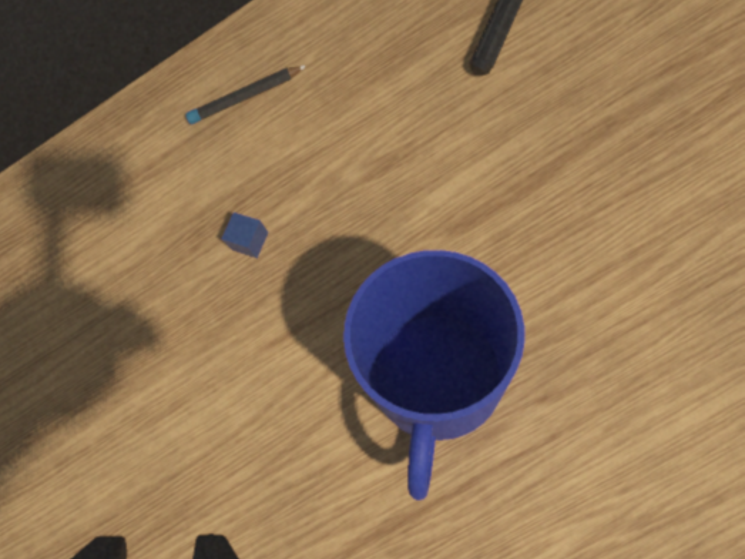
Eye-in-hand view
Gripper-to-pencil located at x=242, y=94 alignment offset, please.
Right 0.2 centimetres, up 7.7 centimetres.
In this picture, how far from the camera is the mug located at x=433, y=348?
Around 39.5 centimetres.
offset fingertips→the spot at pixel x=353, y=146, gripper frame, all three axes
Right 8.4 centimetres, up 4.3 centimetres, forward 37.3 centimetres.
side-to-side offset of the mug located at x=433, y=348 from fingertips
Right 12.7 centimetres.
Distance from the jaw tips to the cube located at x=245, y=234 along the approach axis?
Around 33.2 centimetres.
Can you confirm the jaws are lined up with the cube located at x=245, y=234 to within 3 centimetres? (yes/no)
Yes.
From fingertips to the spot at pixel x=7, y=467, what's the distance?
Around 39.2 centimetres.
